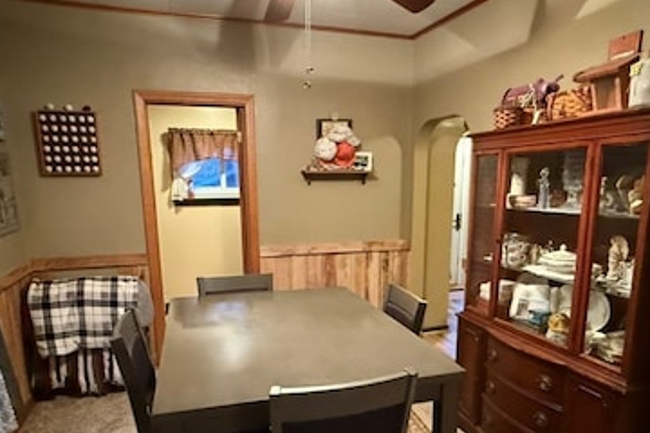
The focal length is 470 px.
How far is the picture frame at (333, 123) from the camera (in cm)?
371.1
